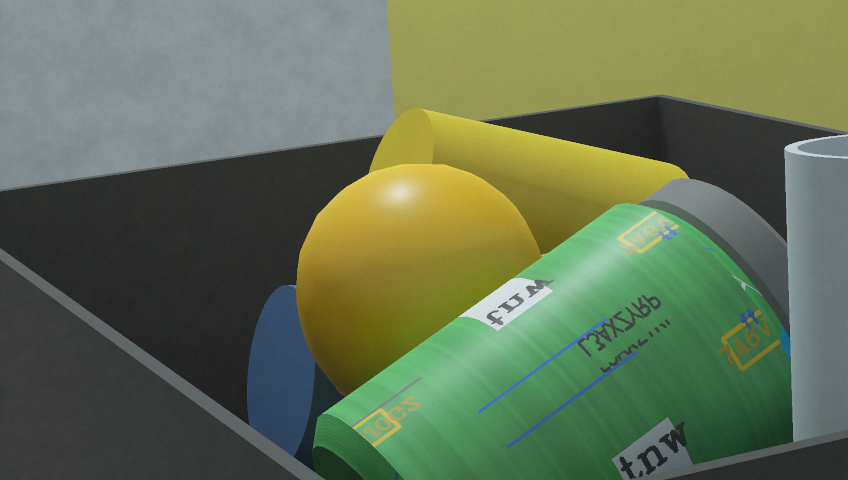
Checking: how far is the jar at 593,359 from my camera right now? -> 20.7in
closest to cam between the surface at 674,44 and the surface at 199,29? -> The surface at 674,44
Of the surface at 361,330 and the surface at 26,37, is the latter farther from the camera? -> Yep
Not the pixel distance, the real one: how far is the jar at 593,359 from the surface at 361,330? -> 3.9in
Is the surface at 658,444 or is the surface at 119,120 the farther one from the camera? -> The surface at 119,120
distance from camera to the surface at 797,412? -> 19.7in
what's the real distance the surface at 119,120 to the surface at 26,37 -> 7.4in
